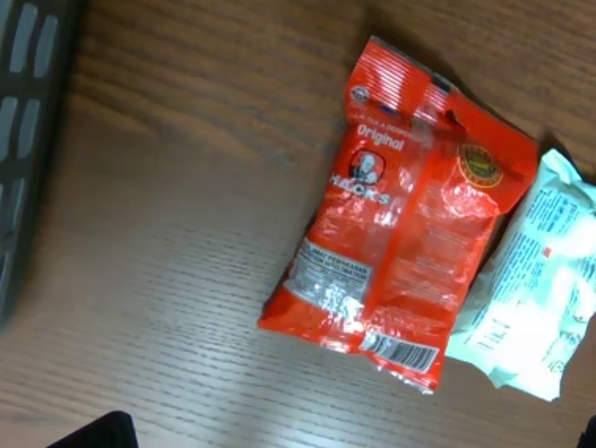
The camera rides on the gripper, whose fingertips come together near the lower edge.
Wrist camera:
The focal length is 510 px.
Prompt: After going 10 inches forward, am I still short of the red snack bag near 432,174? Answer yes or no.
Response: No

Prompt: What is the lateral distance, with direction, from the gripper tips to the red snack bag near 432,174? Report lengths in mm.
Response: Right: 41 millimeters

